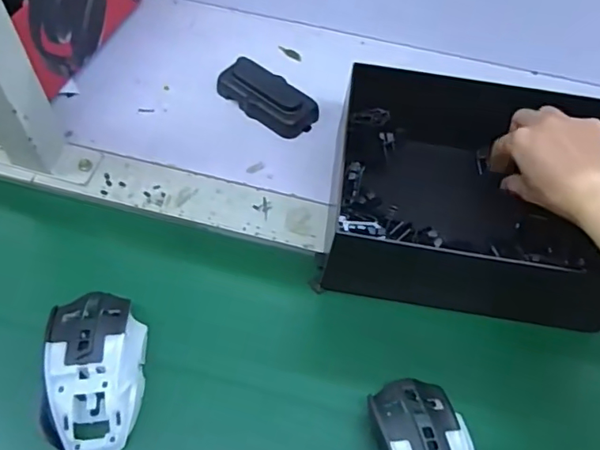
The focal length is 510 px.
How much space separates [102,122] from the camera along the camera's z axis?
501 mm

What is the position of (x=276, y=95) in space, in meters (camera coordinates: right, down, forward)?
(-0.024, -0.129, 0.512)

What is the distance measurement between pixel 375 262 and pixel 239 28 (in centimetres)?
33.6

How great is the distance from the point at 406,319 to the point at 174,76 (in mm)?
344

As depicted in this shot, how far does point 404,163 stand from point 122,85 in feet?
0.974

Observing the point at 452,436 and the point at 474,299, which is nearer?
the point at 452,436

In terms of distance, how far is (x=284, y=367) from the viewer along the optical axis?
493 millimetres

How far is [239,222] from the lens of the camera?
0.451 m

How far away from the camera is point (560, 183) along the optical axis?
37.7 cm

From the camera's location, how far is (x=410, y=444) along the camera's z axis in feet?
1.101

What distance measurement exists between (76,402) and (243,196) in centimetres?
21.9

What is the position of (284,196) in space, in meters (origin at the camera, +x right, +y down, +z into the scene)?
(-0.015, -0.026, 0.470)

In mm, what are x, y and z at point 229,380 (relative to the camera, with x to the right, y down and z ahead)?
(-68, 149, 486)

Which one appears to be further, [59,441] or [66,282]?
[66,282]

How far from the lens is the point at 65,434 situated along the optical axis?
333mm

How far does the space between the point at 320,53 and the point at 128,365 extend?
395mm

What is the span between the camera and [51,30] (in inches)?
18.26

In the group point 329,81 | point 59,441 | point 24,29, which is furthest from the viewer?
point 329,81

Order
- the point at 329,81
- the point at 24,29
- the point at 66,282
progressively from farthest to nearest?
the point at 329,81
the point at 66,282
the point at 24,29

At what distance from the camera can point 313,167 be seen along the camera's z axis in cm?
48.9

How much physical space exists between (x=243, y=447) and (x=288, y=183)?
255mm

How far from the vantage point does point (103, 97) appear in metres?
0.515
